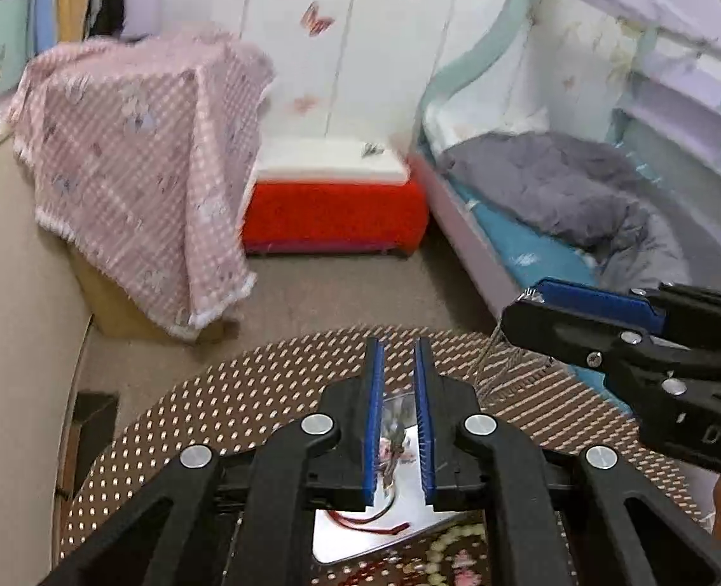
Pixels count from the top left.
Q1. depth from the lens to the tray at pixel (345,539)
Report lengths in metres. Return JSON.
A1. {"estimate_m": 0.239}

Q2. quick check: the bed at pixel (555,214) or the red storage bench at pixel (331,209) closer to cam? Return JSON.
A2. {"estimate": "bed"}

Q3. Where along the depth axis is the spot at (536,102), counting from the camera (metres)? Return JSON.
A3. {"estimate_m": 1.562}

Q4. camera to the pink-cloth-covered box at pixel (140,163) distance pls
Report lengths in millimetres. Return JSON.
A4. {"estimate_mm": 738}

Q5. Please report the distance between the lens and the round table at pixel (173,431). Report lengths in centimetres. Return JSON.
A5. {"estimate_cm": 27.9}

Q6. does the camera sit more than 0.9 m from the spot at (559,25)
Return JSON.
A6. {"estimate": true}

